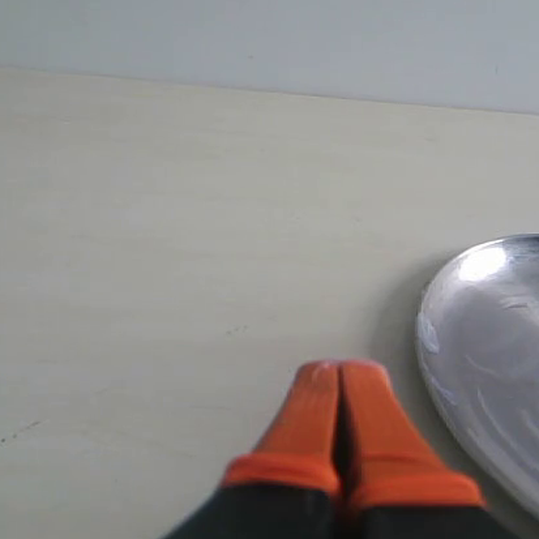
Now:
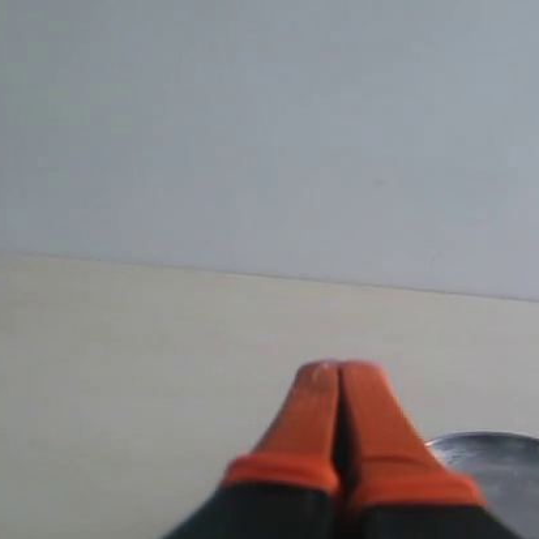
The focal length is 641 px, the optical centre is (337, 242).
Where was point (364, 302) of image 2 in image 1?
[418, 119]
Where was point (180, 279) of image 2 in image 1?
[223, 96]
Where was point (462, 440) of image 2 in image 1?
[526, 241]
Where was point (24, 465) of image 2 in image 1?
[78, 255]
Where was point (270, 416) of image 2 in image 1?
[323, 220]
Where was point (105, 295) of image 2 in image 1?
[146, 109]
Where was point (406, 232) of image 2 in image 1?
[465, 41]
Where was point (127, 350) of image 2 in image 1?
[173, 158]
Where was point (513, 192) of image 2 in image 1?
out of view
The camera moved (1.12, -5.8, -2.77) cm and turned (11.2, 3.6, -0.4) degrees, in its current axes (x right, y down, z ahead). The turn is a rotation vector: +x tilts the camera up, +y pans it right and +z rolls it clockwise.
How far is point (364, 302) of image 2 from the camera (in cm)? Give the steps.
Same point in image 1: (418, 119)
Lens distortion: small
With the camera's turn undone = (418, 119) rotated by (-11.2, -3.6, 0.4) degrees = (377, 247)
Disparity in y = 247 - 302 = -55 px
Pixels from centre = 247 - 242 = 5 px
Depth = (focal length · move down - pixels from centre · move ahead) / disparity = (641 · (-5.8) - 5 · (-2.77)) / (-55) = (-3717.8 - (-13.85)) / (-55) = -3703.95 / (-55) = 67.3 cm
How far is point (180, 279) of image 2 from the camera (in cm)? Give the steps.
Same point in image 1: (223, 96)
Lens distortion: small
With the camera's turn undone = (223, 96) rotated by (-11.2, -3.6, 0.4) degrees = (185, 222)
Disparity in y = 222 - 279 = -57 px
Pixels from centre = 222 - 242 = -20 px
Depth = (focal length · move down - pixels from centre · move ahead) / disparity = (641 · (-5.8) - (-20) · (-2.77)) / (-57) = (-3717.8 - 55.4) / (-57) = -3773.2 / (-57) = 66.2 cm
